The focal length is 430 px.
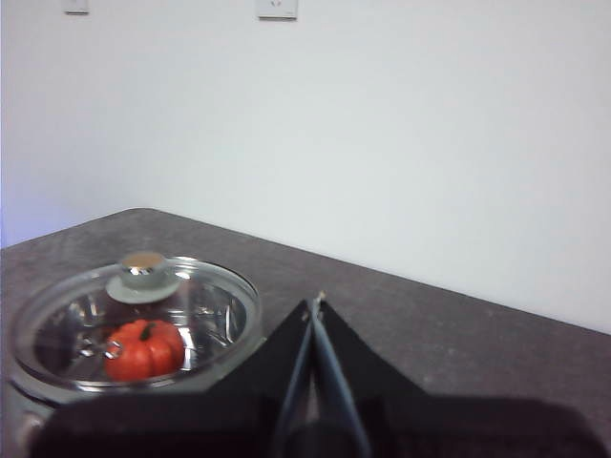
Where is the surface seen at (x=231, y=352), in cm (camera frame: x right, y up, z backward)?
(-7.5, -11.5, -39.6)

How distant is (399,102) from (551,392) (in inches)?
19.94

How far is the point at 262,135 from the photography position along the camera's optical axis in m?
0.908

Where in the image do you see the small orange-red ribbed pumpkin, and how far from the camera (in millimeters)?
(143, 349), 446 millimeters

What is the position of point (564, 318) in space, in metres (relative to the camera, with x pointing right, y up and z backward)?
(0.436, -0.157, -0.750)

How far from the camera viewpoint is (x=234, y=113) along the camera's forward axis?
92.0 centimetres

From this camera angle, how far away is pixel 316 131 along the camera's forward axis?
0.851 m

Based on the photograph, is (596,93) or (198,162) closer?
(596,93)

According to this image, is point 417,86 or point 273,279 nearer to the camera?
point 417,86

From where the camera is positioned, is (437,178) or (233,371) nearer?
(233,371)

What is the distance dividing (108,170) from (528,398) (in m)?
1.070

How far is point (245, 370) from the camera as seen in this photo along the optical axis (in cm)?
8.6

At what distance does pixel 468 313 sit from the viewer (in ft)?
2.454

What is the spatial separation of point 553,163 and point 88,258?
844 millimetres

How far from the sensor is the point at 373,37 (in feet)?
2.455

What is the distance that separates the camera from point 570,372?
0.614 meters

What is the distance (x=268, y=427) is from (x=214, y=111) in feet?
3.098

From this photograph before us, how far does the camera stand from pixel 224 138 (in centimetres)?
95.2
